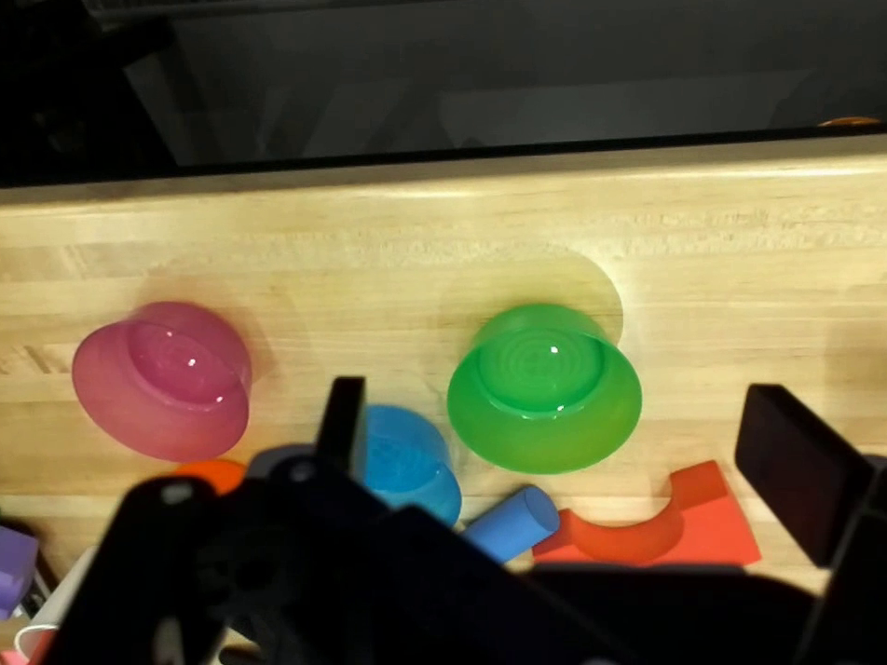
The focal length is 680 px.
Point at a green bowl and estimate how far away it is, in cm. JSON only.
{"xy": [545, 395], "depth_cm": 47.3}
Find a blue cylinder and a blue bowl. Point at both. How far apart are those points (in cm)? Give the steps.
Blue cylinder: pixel (512, 523), depth ≈ 50.7 cm
Blue bowl: pixel (412, 470), depth ≈ 52.6 cm
Offset across the image ≈ 8.3 cm
Depth offset = 52.6 - 50.7 = 1.9 cm
Total distance = √(offset across the image² + depth offset²) = √(8.3² + 1.9²) = 8.5 cm
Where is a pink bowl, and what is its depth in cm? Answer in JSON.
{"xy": [169, 382], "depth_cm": 49.7}
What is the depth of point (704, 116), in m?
1.332
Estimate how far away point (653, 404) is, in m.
0.475
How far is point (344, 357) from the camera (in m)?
0.475
